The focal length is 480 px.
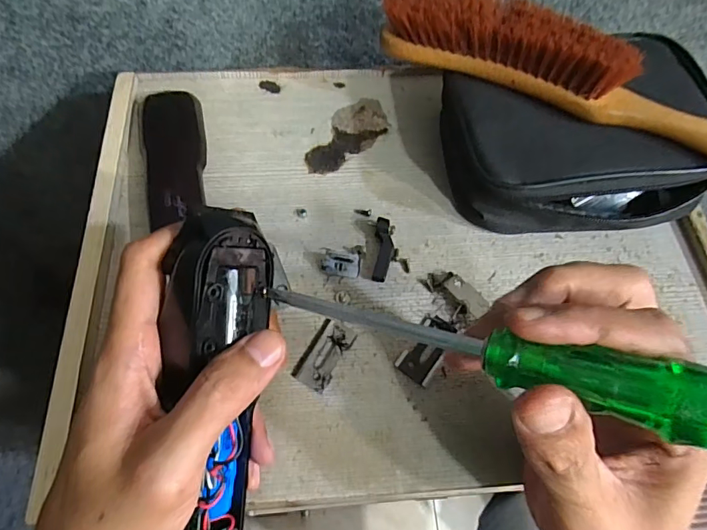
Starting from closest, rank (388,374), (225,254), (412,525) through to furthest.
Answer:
(225,254)
(388,374)
(412,525)

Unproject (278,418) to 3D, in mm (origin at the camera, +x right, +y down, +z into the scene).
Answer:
(-41, 84, 259)

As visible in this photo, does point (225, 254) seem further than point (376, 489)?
No

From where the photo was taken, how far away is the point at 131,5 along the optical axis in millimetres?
347

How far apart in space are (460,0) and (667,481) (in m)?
0.27

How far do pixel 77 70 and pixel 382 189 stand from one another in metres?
0.28

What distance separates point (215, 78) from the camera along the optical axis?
0.37m

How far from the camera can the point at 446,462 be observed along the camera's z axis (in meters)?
0.25

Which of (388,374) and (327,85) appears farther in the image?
(327,85)

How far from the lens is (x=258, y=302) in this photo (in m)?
0.22

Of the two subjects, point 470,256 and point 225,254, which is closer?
point 225,254

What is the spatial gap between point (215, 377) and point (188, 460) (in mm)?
31

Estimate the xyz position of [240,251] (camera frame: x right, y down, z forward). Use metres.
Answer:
(-0.050, -0.006, 0.210)

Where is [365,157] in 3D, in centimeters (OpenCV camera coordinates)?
(0.8, -7.6, 34.2)

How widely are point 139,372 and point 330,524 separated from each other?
971 mm

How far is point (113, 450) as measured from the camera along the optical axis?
180mm

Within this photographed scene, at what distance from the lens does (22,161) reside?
1.565 ft

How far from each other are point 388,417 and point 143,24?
0.34 meters

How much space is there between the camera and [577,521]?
6.66 inches

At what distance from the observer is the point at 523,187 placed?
27.4 centimetres

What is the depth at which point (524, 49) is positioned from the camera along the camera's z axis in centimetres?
28.0

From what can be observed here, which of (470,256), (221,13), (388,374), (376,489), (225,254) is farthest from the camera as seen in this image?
(221,13)

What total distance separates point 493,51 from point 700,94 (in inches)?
5.24
